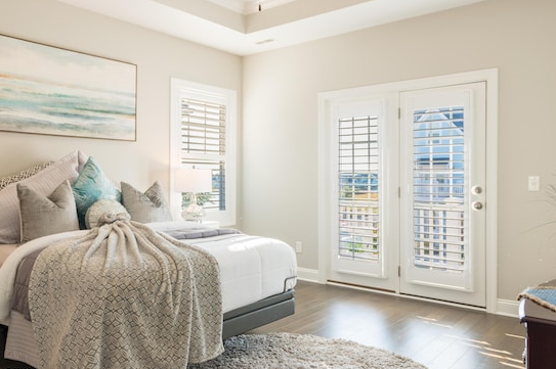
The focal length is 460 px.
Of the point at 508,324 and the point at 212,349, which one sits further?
the point at 508,324

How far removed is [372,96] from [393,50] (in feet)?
1.66

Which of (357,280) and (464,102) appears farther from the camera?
(357,280)

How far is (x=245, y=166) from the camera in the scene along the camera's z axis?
19.3ft

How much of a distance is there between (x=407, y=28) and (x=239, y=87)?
2.22 m

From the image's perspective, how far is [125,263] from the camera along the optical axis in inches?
94.4

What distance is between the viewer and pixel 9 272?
2.66 metres

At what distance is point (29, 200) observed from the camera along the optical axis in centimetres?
310

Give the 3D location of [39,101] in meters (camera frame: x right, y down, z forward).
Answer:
(-2.04, -0.71, 3.86)

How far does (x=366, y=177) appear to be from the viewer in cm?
491

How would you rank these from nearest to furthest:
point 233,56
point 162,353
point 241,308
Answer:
point 162,353 < point 241,308 < point 233,56

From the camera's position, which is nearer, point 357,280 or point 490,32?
point 490,32

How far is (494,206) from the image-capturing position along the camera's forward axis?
162 inches

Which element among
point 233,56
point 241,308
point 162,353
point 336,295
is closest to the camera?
point 162,353

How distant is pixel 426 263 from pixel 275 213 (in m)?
1.89

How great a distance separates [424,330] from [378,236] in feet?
4.34

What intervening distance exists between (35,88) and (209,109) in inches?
80.9

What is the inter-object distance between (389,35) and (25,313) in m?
4.02

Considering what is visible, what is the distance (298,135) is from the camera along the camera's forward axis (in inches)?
213

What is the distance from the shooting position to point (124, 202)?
12.5 ft

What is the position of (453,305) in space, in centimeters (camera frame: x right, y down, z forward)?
(164, 113, 436)

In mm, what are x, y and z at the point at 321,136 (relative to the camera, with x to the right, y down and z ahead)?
(487, -547, 5218)

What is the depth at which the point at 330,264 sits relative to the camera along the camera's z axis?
521cm
